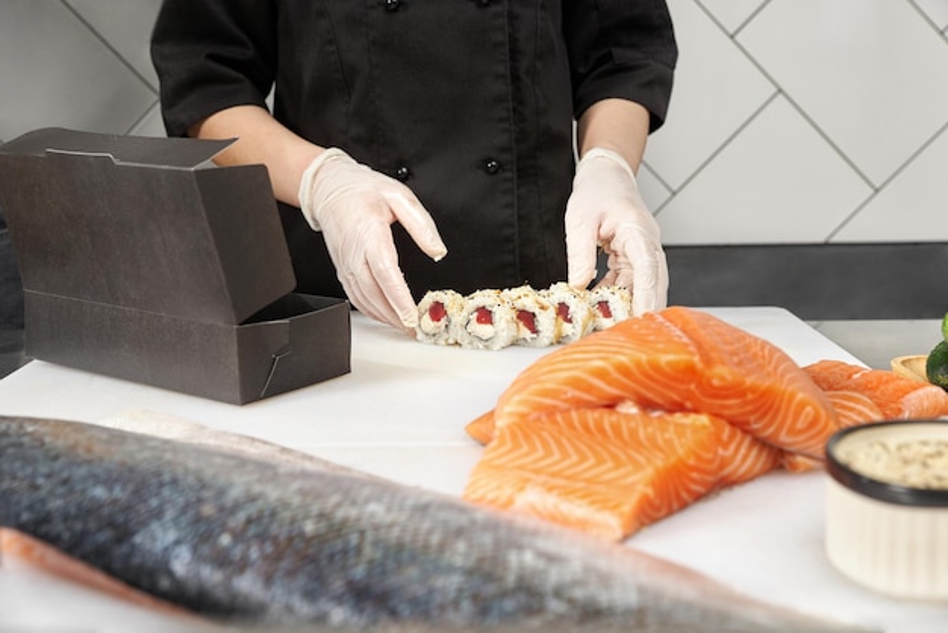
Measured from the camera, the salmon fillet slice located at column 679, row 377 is 1.13 m away.
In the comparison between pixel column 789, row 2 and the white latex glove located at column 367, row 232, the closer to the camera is the white latex glove located at column 367, row 232.
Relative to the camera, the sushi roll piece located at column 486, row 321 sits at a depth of 1.44 m.
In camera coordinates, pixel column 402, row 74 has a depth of 1.57 m.
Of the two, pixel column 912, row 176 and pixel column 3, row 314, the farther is pixel column 912, row 176.
